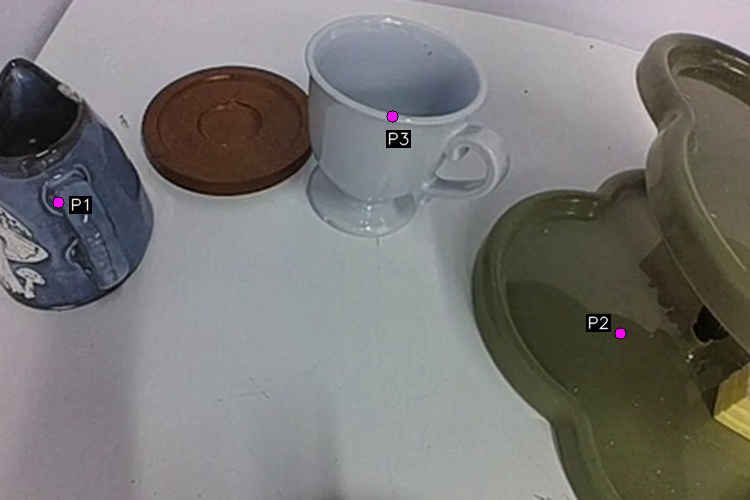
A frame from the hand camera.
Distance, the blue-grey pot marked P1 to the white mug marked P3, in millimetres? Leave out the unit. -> 146
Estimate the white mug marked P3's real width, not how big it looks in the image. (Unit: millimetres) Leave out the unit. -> 80
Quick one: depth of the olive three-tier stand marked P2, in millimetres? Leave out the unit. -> 313
